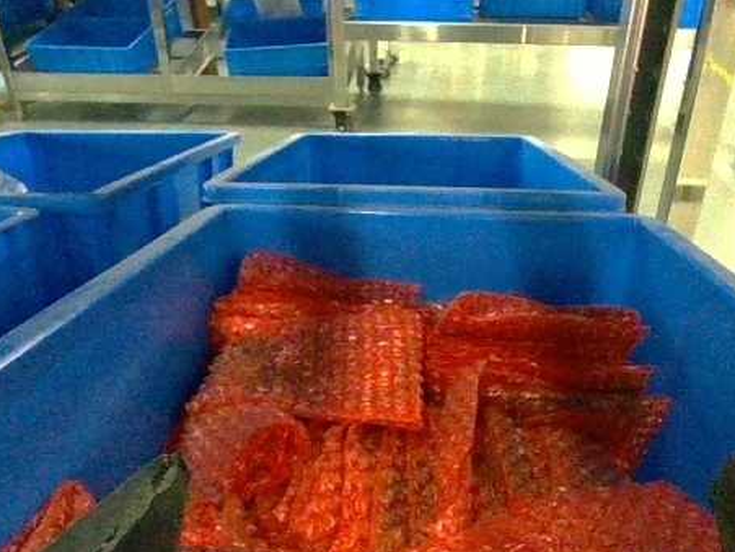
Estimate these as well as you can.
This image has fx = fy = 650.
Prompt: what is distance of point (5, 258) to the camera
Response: 497 millimetres.

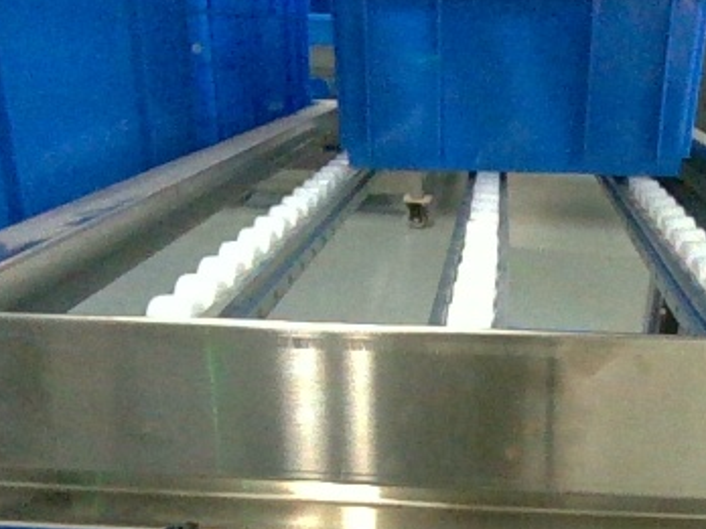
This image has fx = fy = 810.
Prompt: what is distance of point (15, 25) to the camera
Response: 523 millimetres.

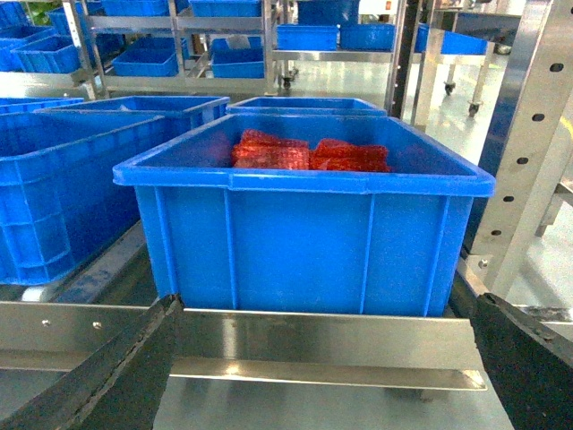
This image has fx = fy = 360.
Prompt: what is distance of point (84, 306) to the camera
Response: 375 millimetres.

